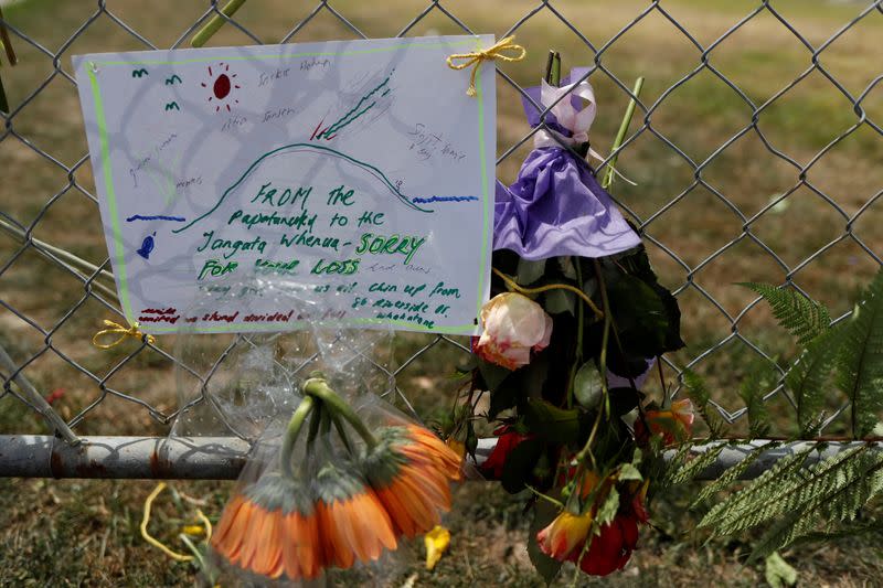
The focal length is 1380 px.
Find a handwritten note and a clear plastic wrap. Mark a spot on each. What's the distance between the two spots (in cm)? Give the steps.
Handwritten note: at (296, 181), depth ≈ 105.3 cm
Clear plastic wrap: at (315, 452), depth ≈ 94.9 cm
Offset across the image ≈ 19.7 cm
Depth offset = 105.3 - 94.9 = 10.4 cm
Distance = sqrt(offset across the image^2 + depth offset^2) = sqrt(19.7^2 + 10.4^2) = 22.3 cm
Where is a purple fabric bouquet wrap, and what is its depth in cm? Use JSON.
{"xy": [560, 186], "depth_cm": 101.0}
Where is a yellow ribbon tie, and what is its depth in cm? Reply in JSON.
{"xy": [486, 56], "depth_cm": 100.5}
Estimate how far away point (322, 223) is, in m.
1.060
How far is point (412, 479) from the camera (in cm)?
94.3
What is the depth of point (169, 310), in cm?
107.8
